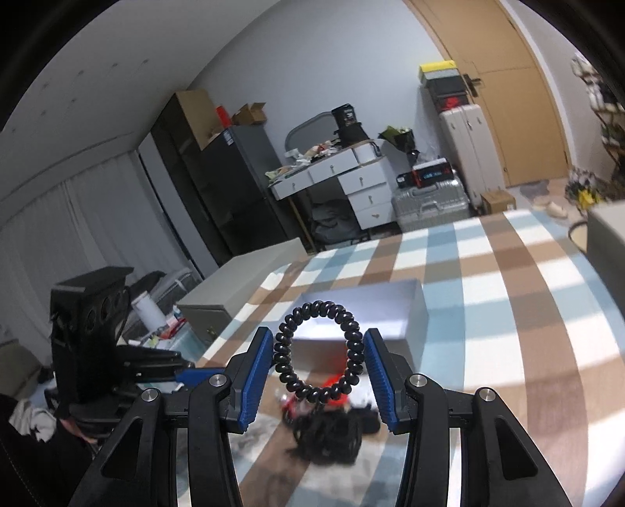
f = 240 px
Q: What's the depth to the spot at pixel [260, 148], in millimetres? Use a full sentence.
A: The camera is separated from the spot at pixel [260, 148] by 2061 mm.
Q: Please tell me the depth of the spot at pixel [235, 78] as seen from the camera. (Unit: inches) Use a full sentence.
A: In this image, the depth of the spot at pixel [235, 78] is roughly 74.2 in.
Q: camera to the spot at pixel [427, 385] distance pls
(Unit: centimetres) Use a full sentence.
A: Relative to the camera, the spot at pixel [427, 385] sits at a depth of 7.2 cm.
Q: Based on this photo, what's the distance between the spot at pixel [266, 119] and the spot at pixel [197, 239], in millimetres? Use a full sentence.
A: The Euclidean distance from the spot at pixel [266, 119] to the spot at pixel [197, 239] measures 1725 mm.
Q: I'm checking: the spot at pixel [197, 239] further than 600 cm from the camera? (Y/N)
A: N
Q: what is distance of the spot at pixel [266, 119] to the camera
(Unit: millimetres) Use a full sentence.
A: The z-distance from the camera to the spot at pixel [266, 119] is 2079 mm.
